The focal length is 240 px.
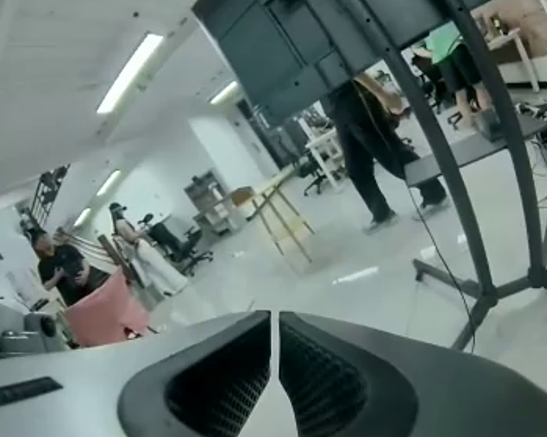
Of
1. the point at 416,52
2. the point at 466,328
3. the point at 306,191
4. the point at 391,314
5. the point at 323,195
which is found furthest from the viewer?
the point at 306,191

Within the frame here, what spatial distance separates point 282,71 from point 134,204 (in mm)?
5070

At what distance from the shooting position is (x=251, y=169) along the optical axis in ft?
15.066

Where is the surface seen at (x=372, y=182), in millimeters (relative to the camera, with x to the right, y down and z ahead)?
(756, -267, 1712)

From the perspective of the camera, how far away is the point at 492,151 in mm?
510

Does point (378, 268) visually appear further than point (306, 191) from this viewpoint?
No

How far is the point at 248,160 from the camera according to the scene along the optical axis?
180.93 inches

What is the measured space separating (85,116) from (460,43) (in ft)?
15.285

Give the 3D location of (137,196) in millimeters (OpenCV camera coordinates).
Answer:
(-2943, -430, 4700)

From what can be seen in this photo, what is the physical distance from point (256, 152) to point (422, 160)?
13.303 ft

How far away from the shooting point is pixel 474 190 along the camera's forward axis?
4.452ft

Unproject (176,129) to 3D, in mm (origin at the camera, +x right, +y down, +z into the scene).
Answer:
(-1903, -1711, 4215)

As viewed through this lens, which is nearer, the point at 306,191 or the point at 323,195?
the point at 323,195

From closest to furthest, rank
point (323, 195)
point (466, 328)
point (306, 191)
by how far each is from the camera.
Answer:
point (466, 328), point (323, 195), point (306, 191)

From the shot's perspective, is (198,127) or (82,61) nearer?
(82,61)

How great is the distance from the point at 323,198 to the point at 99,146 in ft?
12.400

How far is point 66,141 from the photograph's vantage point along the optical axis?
2847 mm

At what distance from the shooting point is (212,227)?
470.8cm

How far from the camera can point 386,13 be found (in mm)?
475

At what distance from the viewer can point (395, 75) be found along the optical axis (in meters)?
0.506

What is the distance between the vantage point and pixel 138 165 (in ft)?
14.680

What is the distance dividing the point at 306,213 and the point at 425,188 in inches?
71.08

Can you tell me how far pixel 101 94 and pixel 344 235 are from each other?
3466 mm
